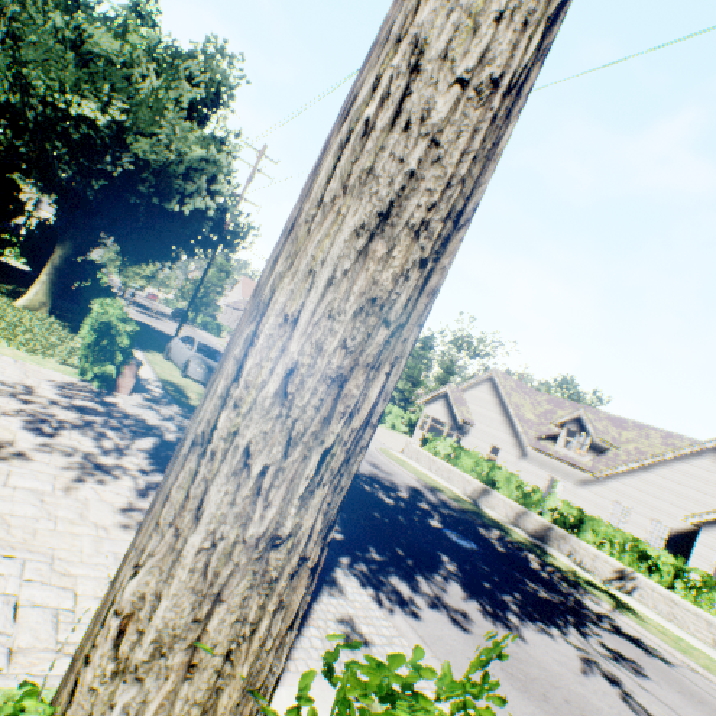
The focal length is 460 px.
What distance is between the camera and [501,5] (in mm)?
1119

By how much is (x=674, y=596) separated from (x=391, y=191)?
18.5 meters

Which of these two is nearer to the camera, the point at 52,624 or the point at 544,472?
the point at 52,624

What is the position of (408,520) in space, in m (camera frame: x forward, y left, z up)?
(12.92, -1.36, -4.39)

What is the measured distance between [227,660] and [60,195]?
20.2 metres

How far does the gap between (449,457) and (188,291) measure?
55.3 metres

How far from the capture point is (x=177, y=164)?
17.0 meters

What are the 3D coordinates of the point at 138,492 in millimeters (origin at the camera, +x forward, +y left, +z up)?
(7191, 3426, -2079)

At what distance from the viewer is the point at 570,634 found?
981cm

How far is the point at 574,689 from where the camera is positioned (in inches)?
292

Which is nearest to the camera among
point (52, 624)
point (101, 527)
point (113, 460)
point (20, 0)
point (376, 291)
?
point (376, 291)

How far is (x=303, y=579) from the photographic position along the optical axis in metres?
1.28

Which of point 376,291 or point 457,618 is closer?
point 376,291

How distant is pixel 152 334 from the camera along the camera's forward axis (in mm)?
29244

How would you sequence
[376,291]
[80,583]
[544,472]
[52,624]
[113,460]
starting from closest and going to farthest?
[376,291] < [52,624] < [80,583] < [113,460] < [544,472]

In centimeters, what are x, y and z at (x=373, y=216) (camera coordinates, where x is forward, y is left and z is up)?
(111, -4, 35)

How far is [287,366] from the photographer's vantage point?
1118 millimetres

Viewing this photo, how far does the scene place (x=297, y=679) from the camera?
15.2 feet

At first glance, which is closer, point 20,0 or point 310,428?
point 310,428

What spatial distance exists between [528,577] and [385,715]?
13202mm

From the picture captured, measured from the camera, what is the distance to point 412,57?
44.0 inches

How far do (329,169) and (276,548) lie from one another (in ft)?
3.15

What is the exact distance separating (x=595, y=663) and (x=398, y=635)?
15.6 ft
